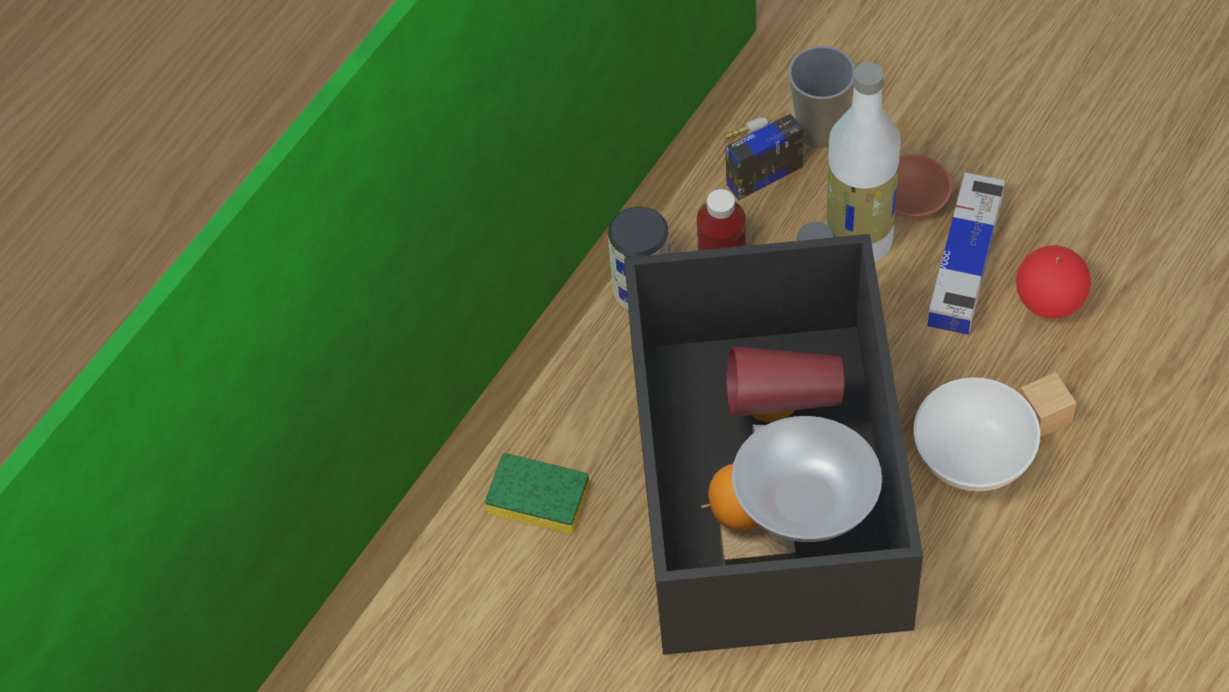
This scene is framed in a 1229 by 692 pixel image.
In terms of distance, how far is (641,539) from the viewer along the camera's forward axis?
2656mm

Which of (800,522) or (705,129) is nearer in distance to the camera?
(800,522)

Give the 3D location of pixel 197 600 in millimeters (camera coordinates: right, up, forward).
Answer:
(-498, -303, 2996)

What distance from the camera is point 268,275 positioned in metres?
2.777

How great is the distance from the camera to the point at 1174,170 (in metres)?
2.868

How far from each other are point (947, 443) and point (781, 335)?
224mm

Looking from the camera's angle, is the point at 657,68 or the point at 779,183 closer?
the point at 779,183

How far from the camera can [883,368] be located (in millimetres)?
2554

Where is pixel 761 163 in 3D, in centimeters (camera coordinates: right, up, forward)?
(16.6, 20.6, 284.2)

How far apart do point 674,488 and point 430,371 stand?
0.704m

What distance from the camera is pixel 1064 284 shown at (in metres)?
2.715

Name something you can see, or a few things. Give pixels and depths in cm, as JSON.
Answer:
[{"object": "box", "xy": [764, 156], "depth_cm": 283.3}, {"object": "cup", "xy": [820, 90], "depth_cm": 290.5}]

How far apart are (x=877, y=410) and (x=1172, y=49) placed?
64.9 centimetres

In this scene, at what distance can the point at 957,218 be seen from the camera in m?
2.805

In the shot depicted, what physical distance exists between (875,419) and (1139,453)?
0.938 ft

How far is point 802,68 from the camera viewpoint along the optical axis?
286.5 centimetres

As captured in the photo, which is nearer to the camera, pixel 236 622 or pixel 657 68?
pixel 236 622

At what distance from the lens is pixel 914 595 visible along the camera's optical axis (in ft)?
8.252
